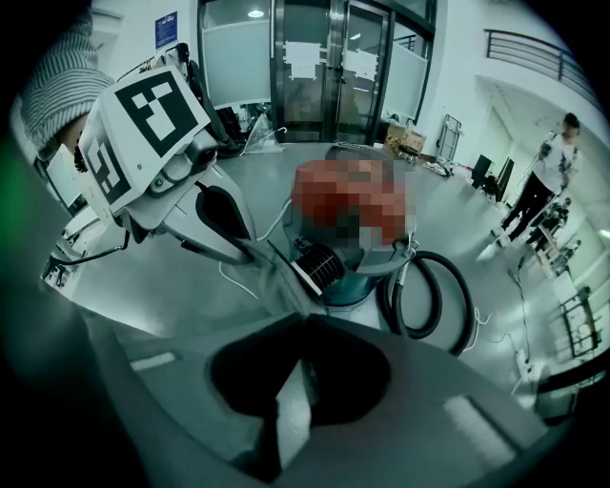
Input: i need the depth for the point at x=271, y=171
Answer in centimetres. A rough figure will do. Write numbers in words.
Output: one hundred twenty-two centimetres
Input: I want to know how far the black hose at x=429, y=295 is from the camera. Answer in centimetres. A rough figure will do. Write numbers in words.
Output: fifty centimetres
Input: From where the camera sits, does the point at x=204, y=269 lie nearer than the point at x=297, y=154? (Y/N)
Output: Y
Input: What's the range from the camera to the point at x=411, y=164? Answer in centimetres. A rough figure will do. Write numbers in words.
Output: one hundred seventy-five centimetres
Input: Compute the depth of the point at x=179, y=223 in camera coordinates. Answer in centimetres. A rough figure will do. Write numbers in words.
Output: nine centimetres
Input: Is the gap between the camera and the point at x=247, y=290 smaller than 40 centimetres? (Y/N)
Output: N
Input: How far apart, point to point, are the point at x=297, y=154 and the black hose at x=429, y=295? Answer in centimetres. A rough figure will do. Write numbers in words.
Output: one hundred seventy-seven centimetres
Input: Where along the depth axis is the point at x=264, y=220, counting from the camera? Answer in centimetres. A rough figure will do. Write numbers in words.
Output: seventy-eight centimetres
